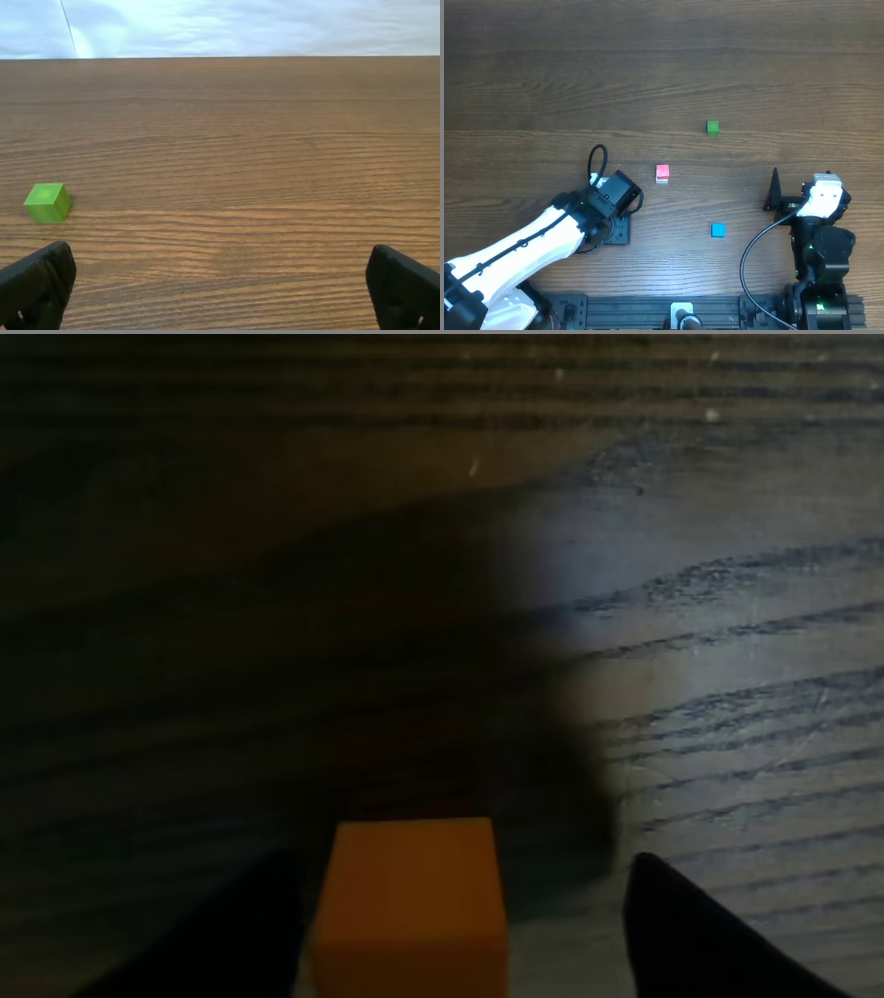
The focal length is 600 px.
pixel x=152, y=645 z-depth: 8.9 centimetres.
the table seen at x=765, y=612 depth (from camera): 8.9 centimetres.
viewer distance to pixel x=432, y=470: 8.2 centimetres.
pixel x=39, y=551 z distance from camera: 8.5 centimetres.
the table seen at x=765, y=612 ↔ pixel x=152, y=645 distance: 9.2 centimetres.
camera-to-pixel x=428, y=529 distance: 8.5 centimetres.
